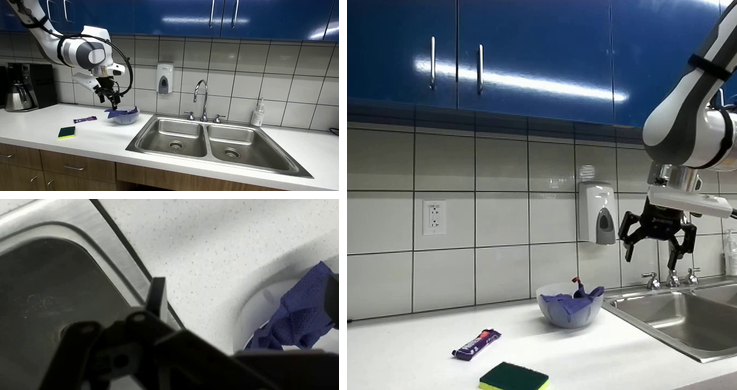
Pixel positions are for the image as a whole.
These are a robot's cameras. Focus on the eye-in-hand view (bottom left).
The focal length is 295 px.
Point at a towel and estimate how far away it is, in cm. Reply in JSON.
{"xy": [302, 310], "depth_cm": 38.1}
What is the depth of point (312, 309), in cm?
37.8
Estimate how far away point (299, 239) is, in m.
0.44
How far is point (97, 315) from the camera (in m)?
0.45
